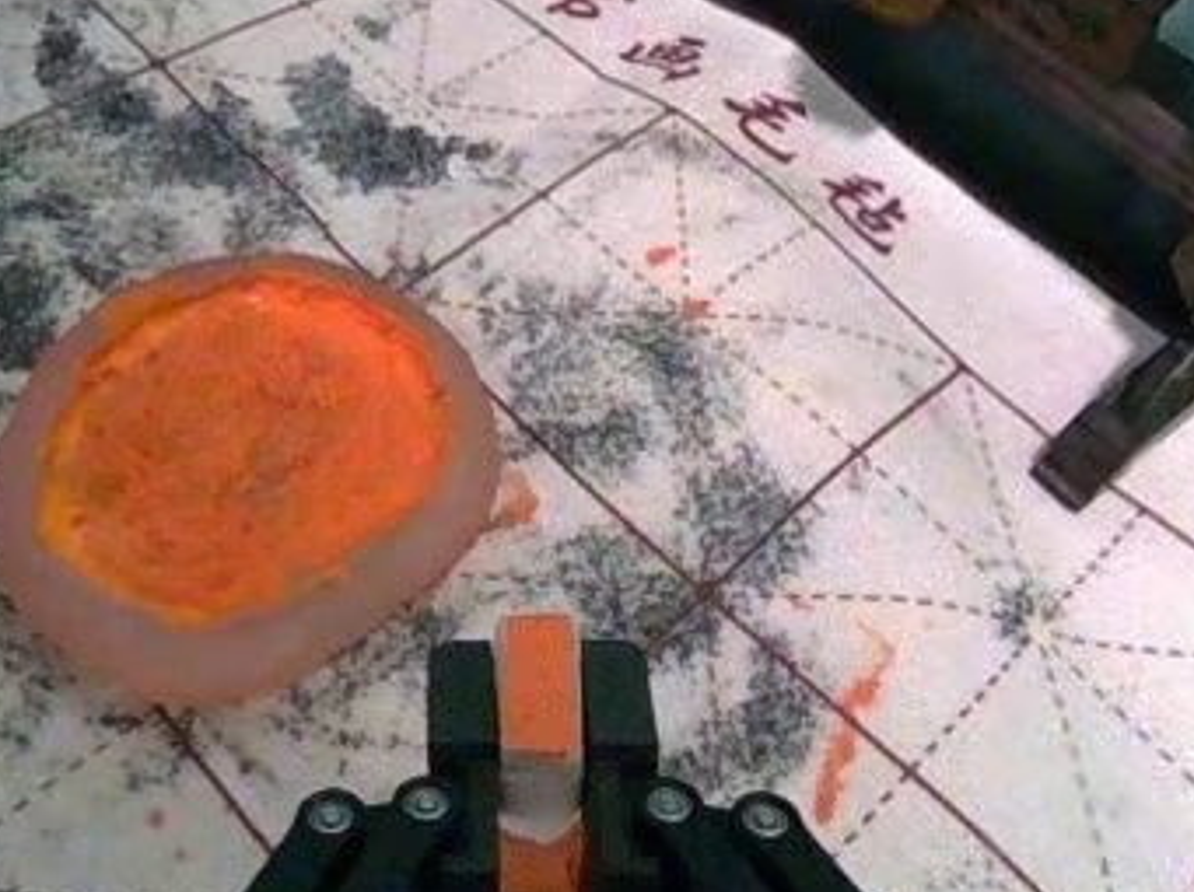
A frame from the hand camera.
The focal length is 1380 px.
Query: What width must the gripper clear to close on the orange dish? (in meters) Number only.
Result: 0.100
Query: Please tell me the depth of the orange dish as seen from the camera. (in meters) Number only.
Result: 0.279
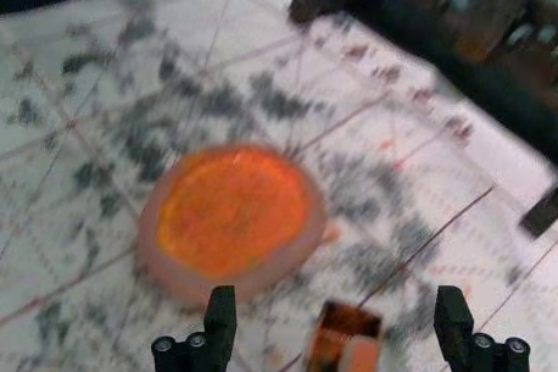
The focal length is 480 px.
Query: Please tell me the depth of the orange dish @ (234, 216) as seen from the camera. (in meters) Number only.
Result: 0.265
